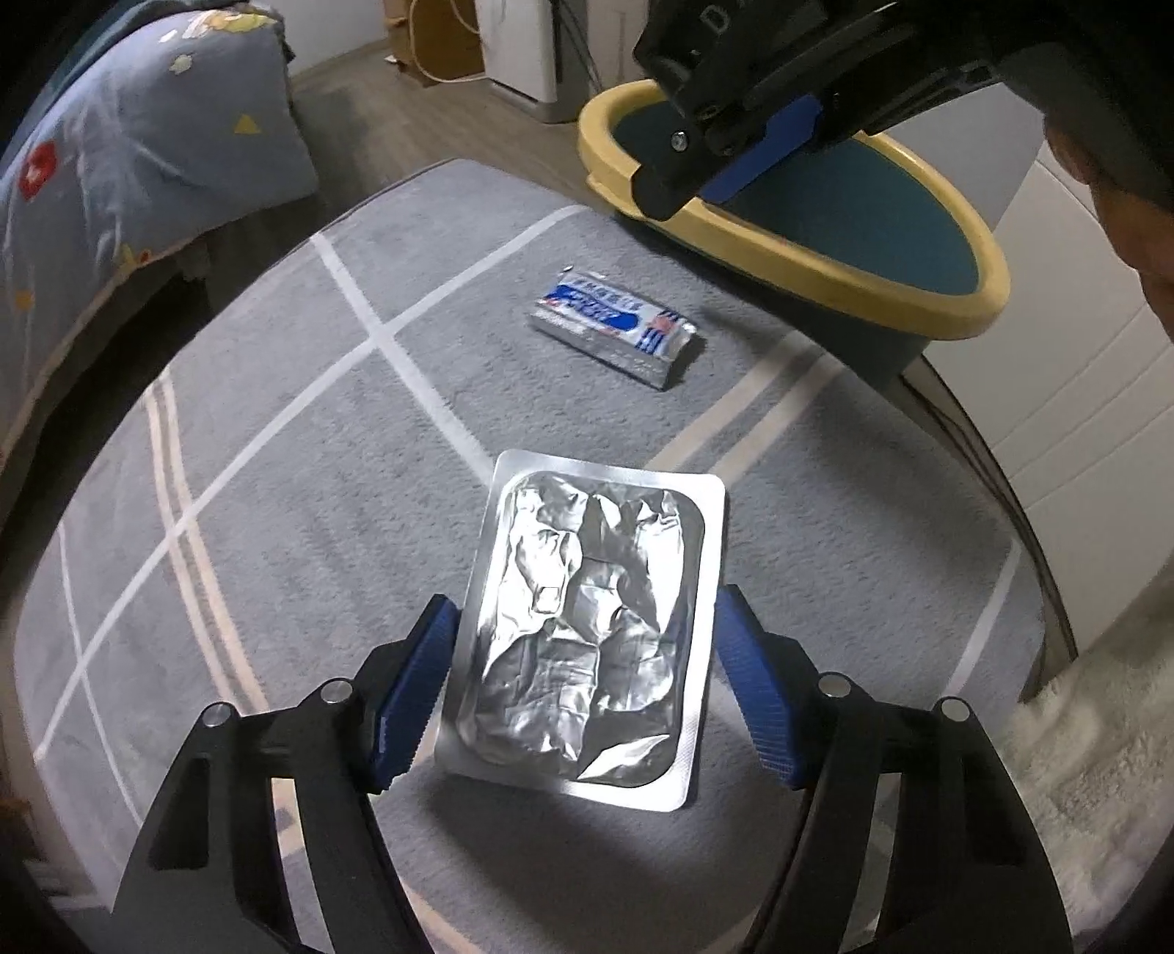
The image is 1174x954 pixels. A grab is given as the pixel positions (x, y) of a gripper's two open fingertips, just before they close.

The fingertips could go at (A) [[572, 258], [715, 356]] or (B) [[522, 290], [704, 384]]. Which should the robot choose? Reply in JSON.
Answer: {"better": "B", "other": "slips"}

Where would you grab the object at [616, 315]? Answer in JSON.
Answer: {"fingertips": [[546, 275], [700, 372]]}

